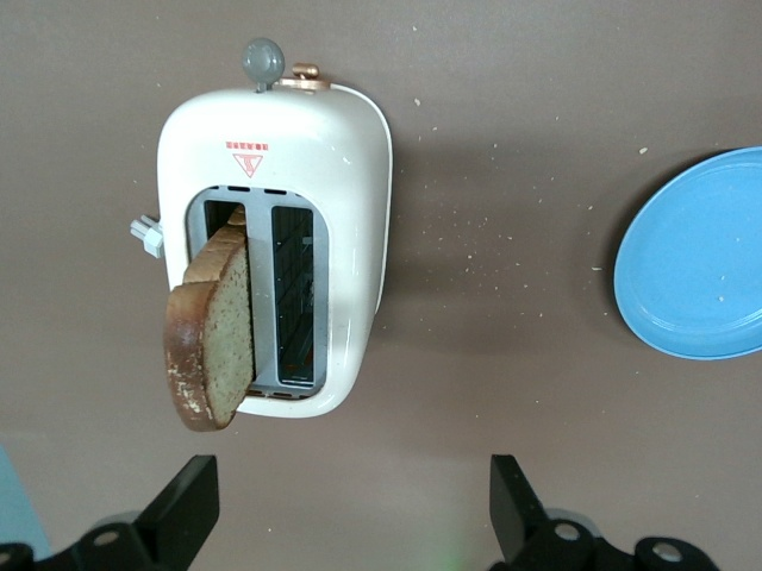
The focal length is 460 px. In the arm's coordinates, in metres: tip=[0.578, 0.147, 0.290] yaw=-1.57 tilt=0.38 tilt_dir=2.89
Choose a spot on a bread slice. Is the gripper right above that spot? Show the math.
Bread slice: at (207, 321)
Where the gripper would land: (403, 218)
Offset right in the picture ≈ -0.086 m
Offset up in the picture ≈ 0.014 m (measured in the arm's xy plane; from this camera angle, the point appears below the landing spot)
Picture right, in the arm's axes = (cos(yaw), sin(yaw)) = (cos(-1.57), sin(-1.57)) = (0.001, -1.000)
Picture up, in the arm's axes = (-sin(yaw), cos(yaw)) = (1.000, 0.001)
Move = offset right × picture right + offset up × picture up = -0.086 × (0.001, -1.000) + 0.014 × (1.000, 0.001) = (0.014, 0.086) m
New position = tip + move = (0.578, 0.147) + (0.014, 0.086) = (0.592, 0.233) m
Distance to move = √(0.014² + 0.086²) = 0.087 m
Lined up (within 0.02 m)? 0.087 ≥ 0.02, so no
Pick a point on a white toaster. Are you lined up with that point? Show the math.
White toaster: at (294, 149)
Where the gripper would land: (403, 218)
Offset right in the picture ≈ -0.050 m
Offset up in the picture ≈ 0.088 m
Picture right, in the arm's axes = (cos(yaw), sin(yaw)) = (cos(-1.57), sin(-1.57)) = (0.001, -1.000)
Picture up, in the arm's axes = (-sin(yaw), cos(yaw)) = (1.000, 0.001)
Move = offset right × picture right + offset up × picture up = -0.050 × (0.001, -1.000) + 0.088 × (1.000, 0.001) = (0.088, 0.050) m
New position = tip + move = (0.578, 0.147) + (0.088, 0.050) = (0.666, 0.197) m
Distance to move = √(0.088² + 0.050²) = 0.101 m
Lined up (within 0.02 m)? 0.101 ≥ 0.02, so no
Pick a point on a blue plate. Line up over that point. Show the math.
Blue plate: at (688, 258)
Where the gripper would land: (403, 218)
Offset right in the picture ≈ 0.261 m
Offset up in the picture ≈ -0.034 m
Picture right, in the arm's axes = (cos(yaw), sin(yaw)) = (cos(-1.57), sin(-1.57)) = (0.001, -1.000)
Picture up, in the arm's axes = (-sin(yaw), cos(yaw)) = (1.000, 0.001)
Move = offset right × picture right + offset up × picture up = 0.261 × (0.001, -1.000) + (-0.034) × (1.000, 0.001) = (-0.034, -0.261) m
New position = tip + move = (0.578, 0.147) + (-0.034, -0.261) = (0.544, -0.114) m
Distance to move = √((-0.034)² + (-0.261)²) = 0.263 m
Lined up already (within 0.02 m)? 0.263 ≥ 0.02, so no
